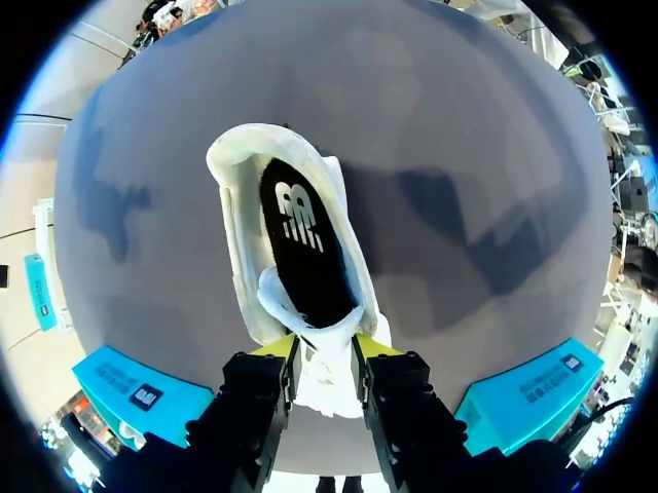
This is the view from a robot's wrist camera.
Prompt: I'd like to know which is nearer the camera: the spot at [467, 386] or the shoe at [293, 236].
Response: The shoe at [293, 236]

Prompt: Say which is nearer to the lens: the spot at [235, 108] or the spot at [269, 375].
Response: The spot at [269, 375]

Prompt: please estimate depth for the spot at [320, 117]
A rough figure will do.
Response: Approx. 19 cm

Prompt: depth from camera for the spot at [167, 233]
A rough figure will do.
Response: Approx. 22 cm

